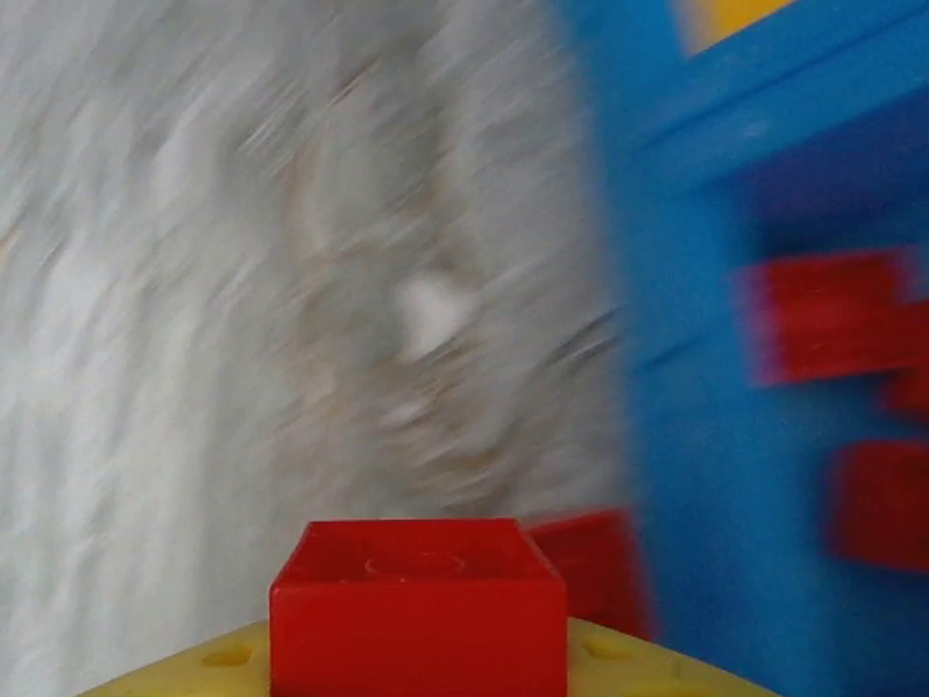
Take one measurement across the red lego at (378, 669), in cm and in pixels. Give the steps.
Real size ~ 3.0 cm
Edges: (272, 669), (564, 669)
Size in pixels = 564 - 272 = 292 px
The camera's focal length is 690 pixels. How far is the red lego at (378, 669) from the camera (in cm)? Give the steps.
Distance = focal length * real size / size in pixels = 690 * 3.0 / 292 = 7.1 cm
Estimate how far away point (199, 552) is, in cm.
17.1
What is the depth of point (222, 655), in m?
0.08
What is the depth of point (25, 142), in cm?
17.6
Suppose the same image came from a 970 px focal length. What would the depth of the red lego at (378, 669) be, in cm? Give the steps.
Distance = focal length * real size / size in pixels = 970 * 3.0 / 292 = 10.0 cm
